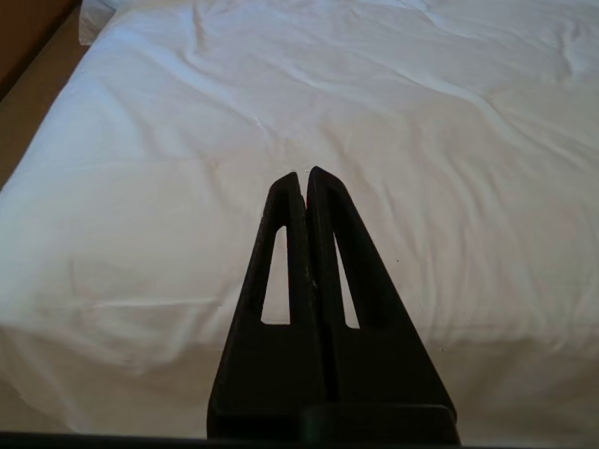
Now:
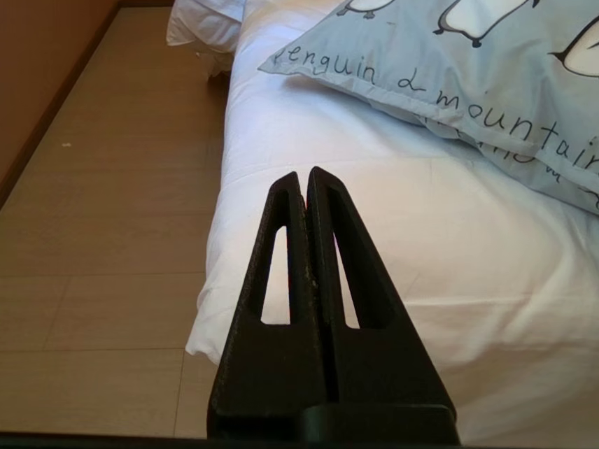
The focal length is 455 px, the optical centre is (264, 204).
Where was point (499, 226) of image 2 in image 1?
[210, 229]
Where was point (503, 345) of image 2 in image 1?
[200, 347]
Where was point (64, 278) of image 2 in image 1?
out of view
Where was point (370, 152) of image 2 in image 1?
[126, 154]
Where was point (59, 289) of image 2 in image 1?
out of view
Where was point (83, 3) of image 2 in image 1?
[26, 2]
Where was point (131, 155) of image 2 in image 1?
hidden
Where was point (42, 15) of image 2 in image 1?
out of view
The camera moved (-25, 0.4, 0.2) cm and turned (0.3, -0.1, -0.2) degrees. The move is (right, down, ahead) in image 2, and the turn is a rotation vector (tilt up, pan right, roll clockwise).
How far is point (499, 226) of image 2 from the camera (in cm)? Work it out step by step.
In image 1: (210, 229)
Lens distortion: small
Without the rotation = (210, 229) rotated by (-0.3, 0.1, 0.2) degrees = (211, 231)
Parallax in x = 211 - 499 = -288 px
Pixels from centre = 211 - 264 = -53 px
Depth = (focal length × move right - pixels from centre × move ahead) / parallax = (455 × (-25) - (-53) × 0.2) / (-288) = (-11375 - (-10.6)) / (-288) = -11364.4 / (-288) = 39.5 cm
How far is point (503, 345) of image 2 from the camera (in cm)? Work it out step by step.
In image 1: (200, 347)
Lens distortion: small
Without the rotation = (200, 347) rotated by (-0.3, 0.1, 0.2) degrees = (200, 349)
Parallax in x = 200 - 503 = -303 px
Pixels from centre = 200 - 264 = -64 px
Depth = (focal length × move right - pixels from centre × move ahead) / parallax = (455 × (-25) - (-64) × 0.2) / (-303) = (-11375 - (-12.8)) / (-303) = -11362.2 / (-303) = 37.5 cm
